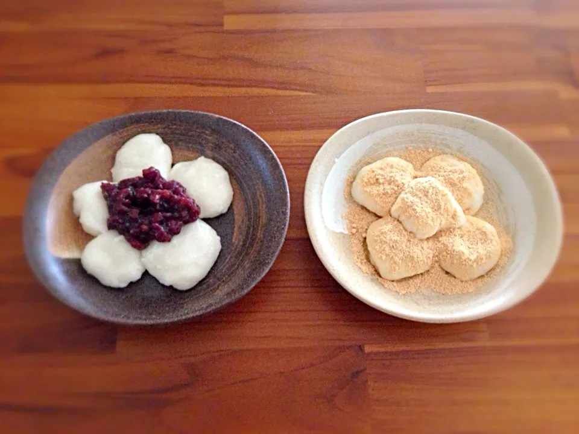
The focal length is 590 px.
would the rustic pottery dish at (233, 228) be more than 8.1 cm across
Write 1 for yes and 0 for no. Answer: 1
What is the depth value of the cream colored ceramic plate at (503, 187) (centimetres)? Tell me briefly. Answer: Roughly 42.0 cm from the viewpoint.
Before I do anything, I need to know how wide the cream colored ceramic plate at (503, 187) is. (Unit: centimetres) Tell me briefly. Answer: Close to 17.9 cm.
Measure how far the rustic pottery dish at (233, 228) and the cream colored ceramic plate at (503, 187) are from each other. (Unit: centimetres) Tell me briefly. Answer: Looks like 19.4 cm.
